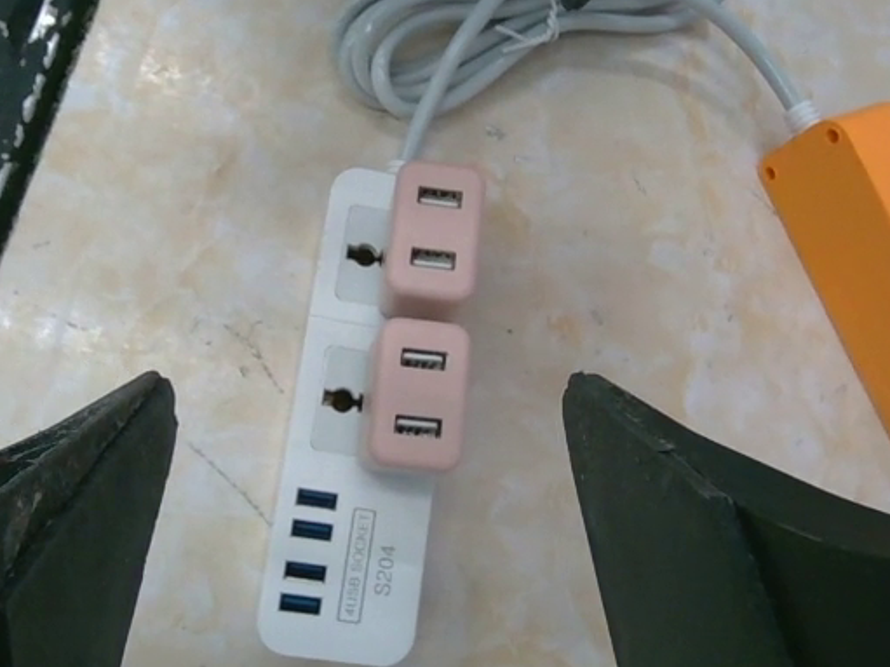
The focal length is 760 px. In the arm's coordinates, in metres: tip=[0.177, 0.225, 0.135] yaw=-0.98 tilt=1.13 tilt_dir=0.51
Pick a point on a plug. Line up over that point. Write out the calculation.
Plug: at (422, 349)
Going straight down, the gripper lands at: (324, 432)
Gap right in the image ≈ 0.021 m
Gap up in the image ≈ 0.019 m
Image right, in the arm's axes = (cos(yaw), sin(yaw)) = (cos(-0.98), sin(-0.98)) = (0.557, -0.830)
Image up, in the arm's axes = (-sin(yaw), cos(yaw)) = (0.830, 0.557)
Move = gap right * image right + gap up * image up = 0.021 * (0.557, -0.830) + 0.019 * (0.830, 0.557) = (0.027, -0.007) m
New position = tip + move = (0.177, 0.225) + (0.027, -0.007) = (0.204, 0.218) m
Distance to move = sqrt(0.027^2 + (-0.007)^2) = 0.028 m
Lined up already (within 0.02 m)? 0.028 >= 0.02, so no
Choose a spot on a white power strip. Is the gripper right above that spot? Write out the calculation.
White power strip: at (349, 530)
Going straight down, the gripper lands at: (324, 432)
Gap right in the image ≈ 0.009 m
Gap up in the image ≈ -0.030 m
Image right, in the arm's axes = (cos(yaw), sin(yaw)) = (cos(-0.98), sin(-0.98)) = (0.557, -0.830)
Image up, in the arm's axes = (-sin(yaw), cos(yaw)) = (0.830, 0.557)
Move = gap right * image right + gap up * image up = 0.009 * (0.557, -0.830) + (-0.030) * (0.830, 0.557) = (-0.020, -0.024) m
New position = tip + move = (0.177, 0.225) + (-0.020, -0.024) = (0.157, 0.201) m
Distance to move = sqrt((-0.020)^2 + (-0.024)^2) = 0.031 m
Lined up (within 0.02 m)? 0.031 >= 0.02, so no
